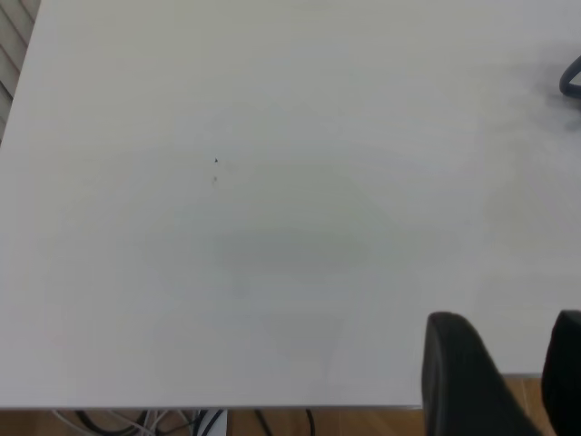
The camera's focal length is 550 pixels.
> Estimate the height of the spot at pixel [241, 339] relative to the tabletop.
0.0 centimeters.
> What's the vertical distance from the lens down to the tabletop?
45.9 centimeters.
